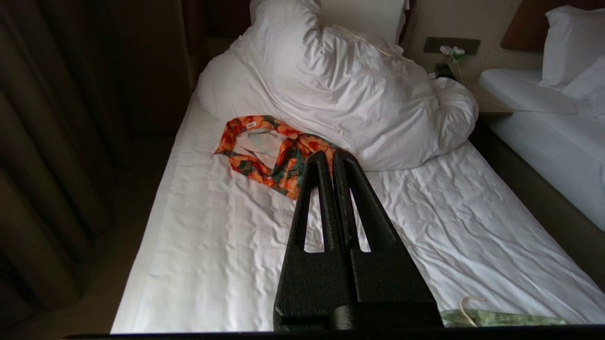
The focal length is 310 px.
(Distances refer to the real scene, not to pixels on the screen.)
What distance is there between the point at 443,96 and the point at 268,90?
2.401 ft

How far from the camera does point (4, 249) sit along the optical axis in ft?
3.22

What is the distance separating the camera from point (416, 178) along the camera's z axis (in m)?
1.03

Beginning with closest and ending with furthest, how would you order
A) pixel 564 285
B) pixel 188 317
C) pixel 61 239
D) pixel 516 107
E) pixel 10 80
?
pixel 188 317, pixel 564 285, pixel 10 80, pixel 61 239, pixel 516 107

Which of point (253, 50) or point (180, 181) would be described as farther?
point (253, 50)

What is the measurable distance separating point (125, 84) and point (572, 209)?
242.4 centimetres

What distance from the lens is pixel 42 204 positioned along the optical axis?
1089mm

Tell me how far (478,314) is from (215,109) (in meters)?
1.04

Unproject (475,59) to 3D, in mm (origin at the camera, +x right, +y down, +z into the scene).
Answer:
(1094, -724, 1901)

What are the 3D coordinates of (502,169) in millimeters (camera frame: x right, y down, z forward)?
(1228, -31, 1844)

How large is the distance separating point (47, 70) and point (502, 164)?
90.01 inches

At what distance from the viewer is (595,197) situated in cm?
130.1

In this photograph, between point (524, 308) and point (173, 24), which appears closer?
point (524, 308)

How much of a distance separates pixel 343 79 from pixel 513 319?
2.529 ft

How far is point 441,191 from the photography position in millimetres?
994

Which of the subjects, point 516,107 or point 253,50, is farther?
point 516,107

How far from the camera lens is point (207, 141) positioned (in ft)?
3.60

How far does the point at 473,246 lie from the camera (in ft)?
2.73

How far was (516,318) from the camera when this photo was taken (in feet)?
2.19

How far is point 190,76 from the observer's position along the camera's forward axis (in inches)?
53.07

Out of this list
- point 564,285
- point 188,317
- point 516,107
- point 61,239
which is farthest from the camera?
point 516,107

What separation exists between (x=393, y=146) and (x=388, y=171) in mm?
95

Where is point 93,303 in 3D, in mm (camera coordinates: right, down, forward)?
(-823, 510, 1191)
